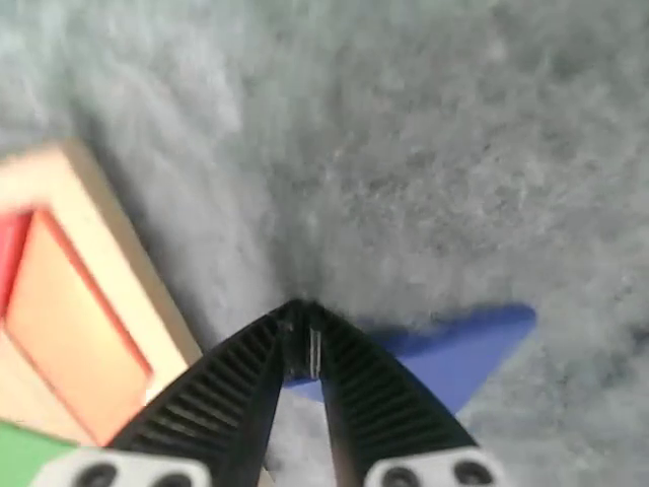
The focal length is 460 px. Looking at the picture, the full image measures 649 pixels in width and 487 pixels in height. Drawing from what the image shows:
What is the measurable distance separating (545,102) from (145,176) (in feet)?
0.278

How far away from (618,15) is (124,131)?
9.8 cm

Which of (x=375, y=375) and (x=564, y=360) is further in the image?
(x=564, y=360)

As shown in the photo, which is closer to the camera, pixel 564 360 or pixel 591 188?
pixel 591 188

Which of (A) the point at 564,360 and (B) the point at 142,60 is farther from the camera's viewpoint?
(A) the point at 564,360

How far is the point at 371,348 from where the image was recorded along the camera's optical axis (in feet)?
0.343

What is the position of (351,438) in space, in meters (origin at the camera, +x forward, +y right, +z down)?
(0.083, 0.006, 0.036)

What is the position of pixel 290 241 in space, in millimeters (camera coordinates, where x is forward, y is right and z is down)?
(108, -7, 1)

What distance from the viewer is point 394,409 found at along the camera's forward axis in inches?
3.49

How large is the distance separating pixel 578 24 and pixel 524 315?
0.065 m

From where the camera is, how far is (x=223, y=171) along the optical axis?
100 mm

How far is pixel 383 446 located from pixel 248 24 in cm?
8.0

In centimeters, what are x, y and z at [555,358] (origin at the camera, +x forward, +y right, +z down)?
(12.3, 6.3, 3.2)

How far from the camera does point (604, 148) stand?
0.097 meters

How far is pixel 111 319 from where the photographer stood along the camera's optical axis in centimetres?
10.8

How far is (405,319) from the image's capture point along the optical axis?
119 mm

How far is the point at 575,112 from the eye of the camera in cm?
9.3

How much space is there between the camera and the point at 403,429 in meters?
0.084

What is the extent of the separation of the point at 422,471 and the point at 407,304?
0.158 feet

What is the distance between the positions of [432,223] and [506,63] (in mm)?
36

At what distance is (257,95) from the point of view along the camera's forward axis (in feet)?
0.303
